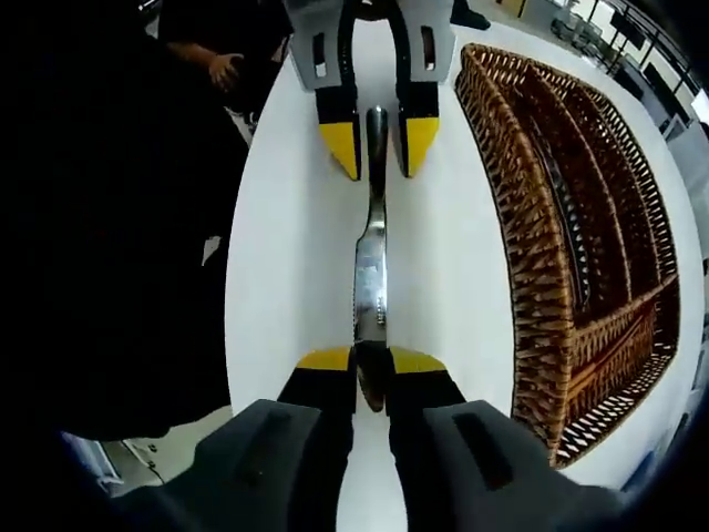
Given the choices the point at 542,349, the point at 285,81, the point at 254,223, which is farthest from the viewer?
the point at 285,81

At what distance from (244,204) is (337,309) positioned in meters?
0.11

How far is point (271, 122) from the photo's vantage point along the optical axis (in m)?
0.19

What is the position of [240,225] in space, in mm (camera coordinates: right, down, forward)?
(-97, -17, 162)

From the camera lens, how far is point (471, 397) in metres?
0.12

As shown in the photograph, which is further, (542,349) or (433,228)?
(433,228)

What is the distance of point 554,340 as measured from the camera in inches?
3.46

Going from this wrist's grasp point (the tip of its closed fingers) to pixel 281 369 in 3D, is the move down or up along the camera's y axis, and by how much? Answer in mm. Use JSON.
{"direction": "down", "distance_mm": 25}

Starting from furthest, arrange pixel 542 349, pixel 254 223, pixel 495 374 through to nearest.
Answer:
pixel 254 223 > pixel 495 374 > pixel 542 349

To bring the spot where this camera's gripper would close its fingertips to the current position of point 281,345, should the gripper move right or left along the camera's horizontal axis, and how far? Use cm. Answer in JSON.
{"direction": "left", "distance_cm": 6.6}

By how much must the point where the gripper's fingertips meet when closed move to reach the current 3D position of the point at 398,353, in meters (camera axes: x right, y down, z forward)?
(0.003, -0.006, -0.027)

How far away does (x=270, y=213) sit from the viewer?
0.533 feet

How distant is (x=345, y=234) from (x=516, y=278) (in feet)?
0.39

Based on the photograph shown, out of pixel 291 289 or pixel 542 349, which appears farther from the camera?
pixel 291 289

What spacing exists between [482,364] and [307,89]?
19.6 cm

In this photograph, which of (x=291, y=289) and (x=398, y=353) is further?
(x=291, y=289)

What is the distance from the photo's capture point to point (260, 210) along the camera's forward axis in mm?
164

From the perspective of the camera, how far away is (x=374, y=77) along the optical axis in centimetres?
20.2

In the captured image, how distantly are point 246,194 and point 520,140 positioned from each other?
0.20 meters

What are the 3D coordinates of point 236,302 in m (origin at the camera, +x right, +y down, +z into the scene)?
(-0.092, 0.039, 0.145)

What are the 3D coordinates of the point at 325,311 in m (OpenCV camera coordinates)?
(-0.026, 0.040, 0.141)

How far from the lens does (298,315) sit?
0.462ft

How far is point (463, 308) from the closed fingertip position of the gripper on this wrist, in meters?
0.05

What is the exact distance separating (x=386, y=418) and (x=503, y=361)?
85mm

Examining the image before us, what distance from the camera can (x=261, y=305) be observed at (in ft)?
0.47

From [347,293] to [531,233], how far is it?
119 millimetres

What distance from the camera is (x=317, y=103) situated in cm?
11.4
